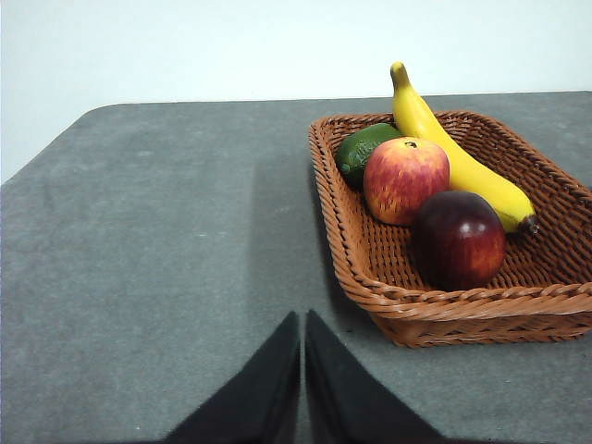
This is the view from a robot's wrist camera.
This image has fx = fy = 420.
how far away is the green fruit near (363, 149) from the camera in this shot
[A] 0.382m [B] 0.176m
A
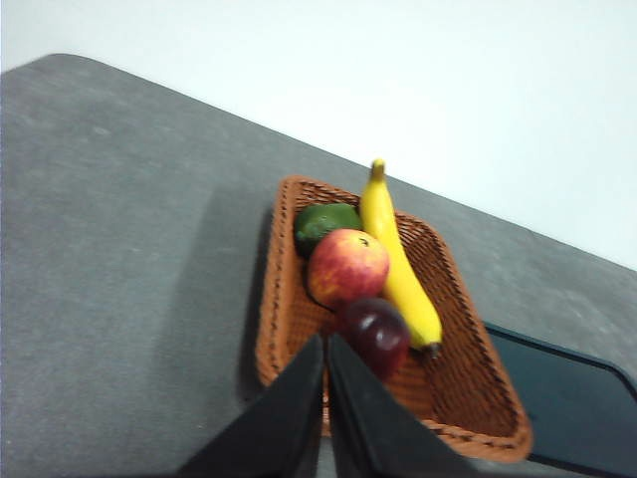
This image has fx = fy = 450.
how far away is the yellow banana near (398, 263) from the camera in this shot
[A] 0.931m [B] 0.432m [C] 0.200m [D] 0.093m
B
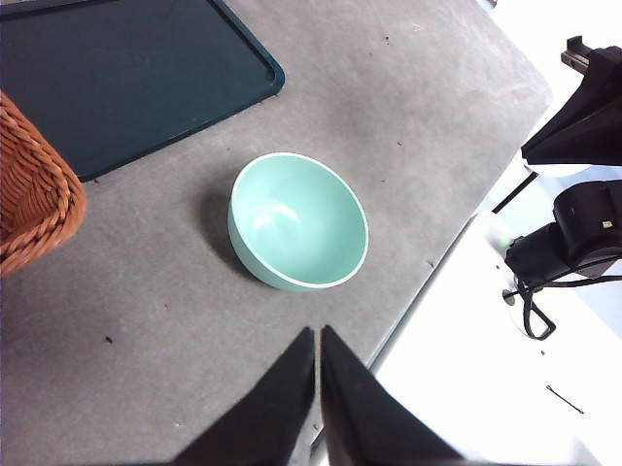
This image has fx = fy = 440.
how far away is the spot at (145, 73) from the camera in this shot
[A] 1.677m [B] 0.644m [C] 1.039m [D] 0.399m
D
